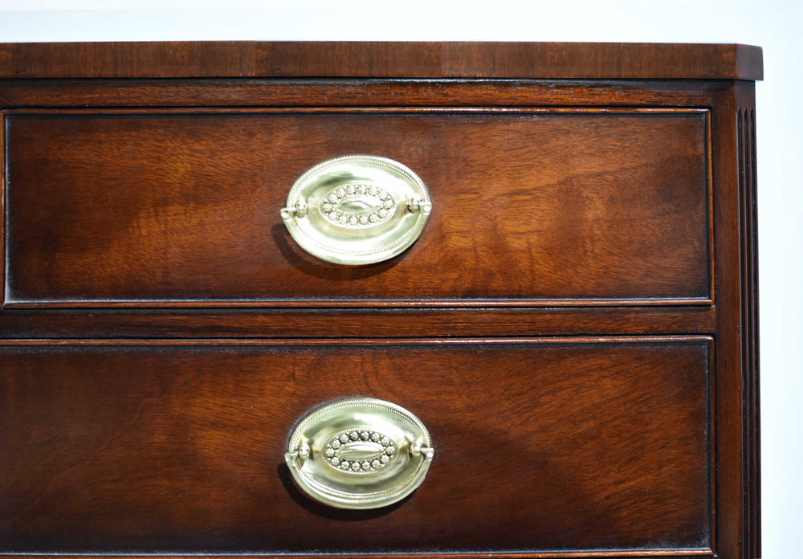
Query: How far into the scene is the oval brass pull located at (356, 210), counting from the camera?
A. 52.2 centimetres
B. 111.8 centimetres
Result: A
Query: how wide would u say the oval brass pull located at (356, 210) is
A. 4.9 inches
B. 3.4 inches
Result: B
